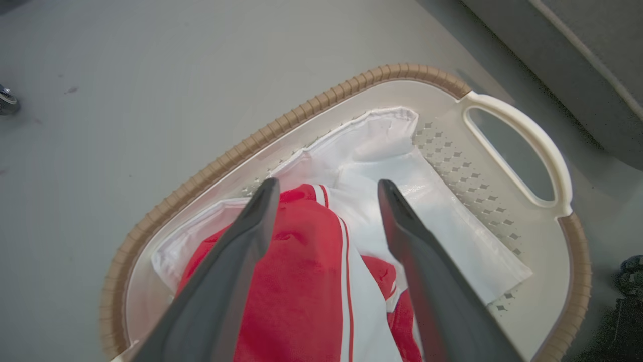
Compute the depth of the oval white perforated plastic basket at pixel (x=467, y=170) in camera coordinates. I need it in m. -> 0.229
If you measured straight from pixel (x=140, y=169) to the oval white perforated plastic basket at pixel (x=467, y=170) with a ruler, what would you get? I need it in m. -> 0.364
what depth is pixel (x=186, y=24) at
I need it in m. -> 0.340
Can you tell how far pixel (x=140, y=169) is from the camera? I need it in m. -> 0.292
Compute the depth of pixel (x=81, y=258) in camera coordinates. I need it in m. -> 0.264
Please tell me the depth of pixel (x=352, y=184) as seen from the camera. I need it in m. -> 0.255
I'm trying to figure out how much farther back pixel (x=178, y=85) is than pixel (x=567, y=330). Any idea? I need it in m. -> 0.168
